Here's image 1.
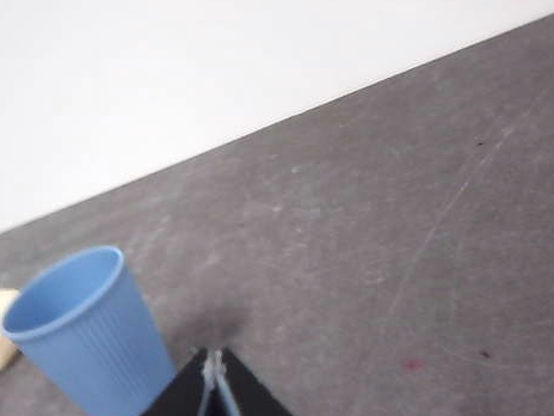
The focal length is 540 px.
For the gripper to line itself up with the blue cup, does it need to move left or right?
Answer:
left
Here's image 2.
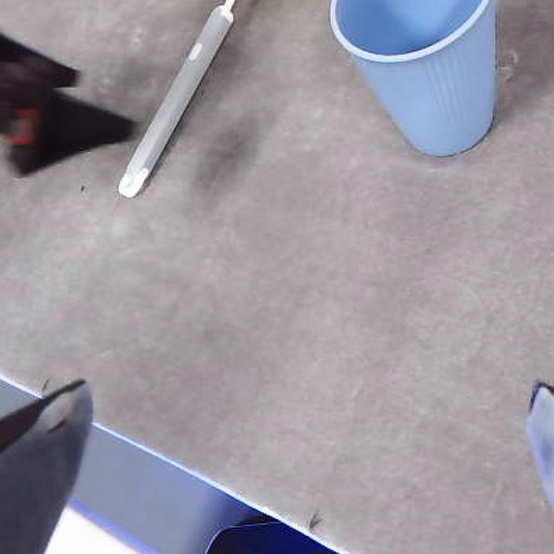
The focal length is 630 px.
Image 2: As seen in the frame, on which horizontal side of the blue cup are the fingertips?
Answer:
left
